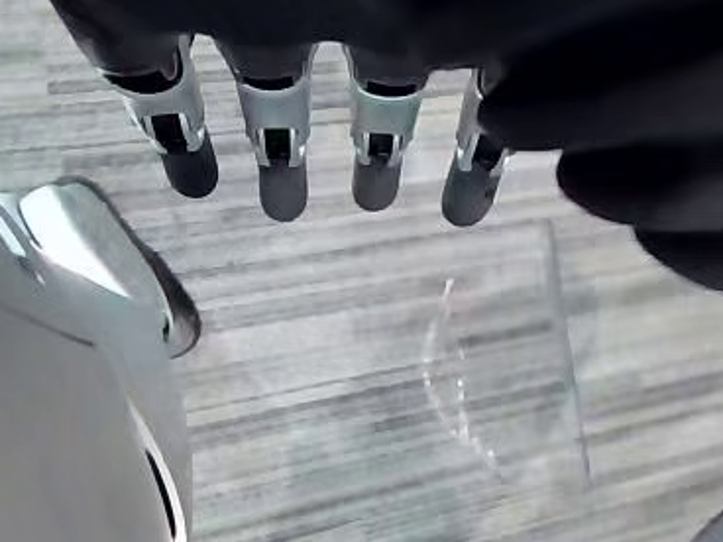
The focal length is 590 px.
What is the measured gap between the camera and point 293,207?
0.204m

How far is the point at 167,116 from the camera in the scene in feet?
0.478

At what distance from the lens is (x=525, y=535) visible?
593mm

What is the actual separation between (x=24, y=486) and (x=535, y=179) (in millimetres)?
543

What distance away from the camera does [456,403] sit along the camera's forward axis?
0.582 m

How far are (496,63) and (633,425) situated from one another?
25.16 inches

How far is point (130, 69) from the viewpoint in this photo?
0.123m

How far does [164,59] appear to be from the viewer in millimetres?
122

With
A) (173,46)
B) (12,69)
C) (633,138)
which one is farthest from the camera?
(12,69)

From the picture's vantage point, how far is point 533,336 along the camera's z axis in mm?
596

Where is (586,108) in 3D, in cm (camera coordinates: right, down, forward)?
(2.3, -1.7, 6.1)

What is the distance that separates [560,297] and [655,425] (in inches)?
6.92

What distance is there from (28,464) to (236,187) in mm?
423

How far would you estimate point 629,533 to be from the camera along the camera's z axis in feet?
2.007

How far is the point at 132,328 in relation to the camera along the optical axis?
0.815 feet

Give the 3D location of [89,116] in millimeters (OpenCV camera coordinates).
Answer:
(-230, -130, 521)

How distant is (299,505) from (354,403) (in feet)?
0.351

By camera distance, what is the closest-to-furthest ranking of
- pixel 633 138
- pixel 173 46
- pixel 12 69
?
pixel 633 138
pixel 173 46
pixel 12 69

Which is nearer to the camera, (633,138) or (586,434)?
(633,138)

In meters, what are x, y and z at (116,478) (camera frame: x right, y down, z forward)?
(-0.068, 0.058, 0.168)

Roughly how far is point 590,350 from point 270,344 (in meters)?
0.328

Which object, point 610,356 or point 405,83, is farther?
point 610,356
